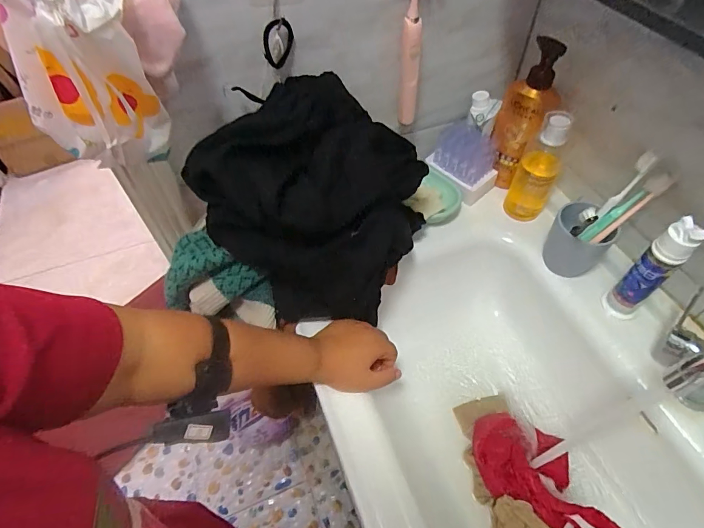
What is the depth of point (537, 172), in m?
0.596
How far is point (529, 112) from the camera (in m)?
0.602
